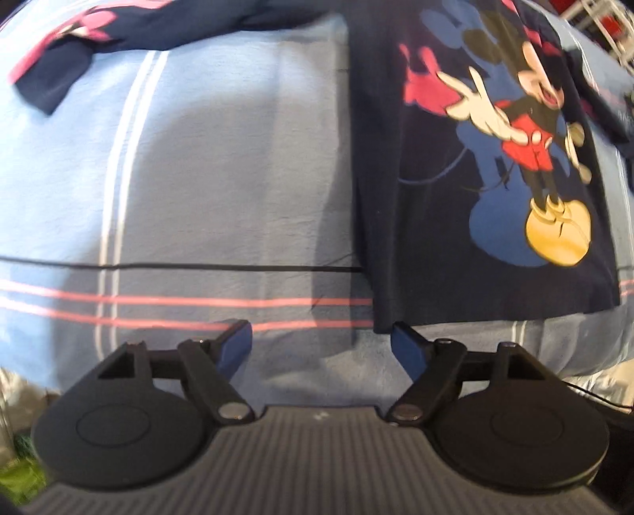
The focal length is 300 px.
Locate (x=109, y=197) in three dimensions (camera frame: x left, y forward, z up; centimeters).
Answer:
(14.9, 17.0, 4.4)

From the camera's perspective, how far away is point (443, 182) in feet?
0.660

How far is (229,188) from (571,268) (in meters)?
0.312

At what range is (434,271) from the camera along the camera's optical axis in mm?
194

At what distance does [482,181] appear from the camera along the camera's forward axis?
0.208 metres

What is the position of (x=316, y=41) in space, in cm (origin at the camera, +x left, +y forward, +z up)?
(0.2, 20.3, 18.5)

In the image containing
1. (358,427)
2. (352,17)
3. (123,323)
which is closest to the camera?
(358,427)

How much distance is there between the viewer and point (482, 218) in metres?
0.203

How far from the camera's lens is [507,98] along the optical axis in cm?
23.1

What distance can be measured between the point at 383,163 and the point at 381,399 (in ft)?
0.522

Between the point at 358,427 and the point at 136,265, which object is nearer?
the point at 358,427

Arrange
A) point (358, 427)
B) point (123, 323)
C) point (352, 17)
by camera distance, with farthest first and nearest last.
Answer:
point (352, 17) > point (123, 323) > point (358, 427)

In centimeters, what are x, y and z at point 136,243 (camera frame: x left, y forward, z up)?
(12.1, 17.0, 1.0)

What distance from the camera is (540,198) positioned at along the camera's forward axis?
0.714ft

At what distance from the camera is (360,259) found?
0.190 meters

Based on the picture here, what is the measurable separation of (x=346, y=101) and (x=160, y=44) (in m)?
0.171

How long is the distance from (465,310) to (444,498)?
0.597 ft

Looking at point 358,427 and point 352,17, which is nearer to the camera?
point 358,427

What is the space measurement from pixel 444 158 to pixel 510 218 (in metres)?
0.076

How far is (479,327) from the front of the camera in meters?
0.198

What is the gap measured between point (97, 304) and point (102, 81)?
19.1cm

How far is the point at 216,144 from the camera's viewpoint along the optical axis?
184 millimetres

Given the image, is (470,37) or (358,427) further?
(470,37)
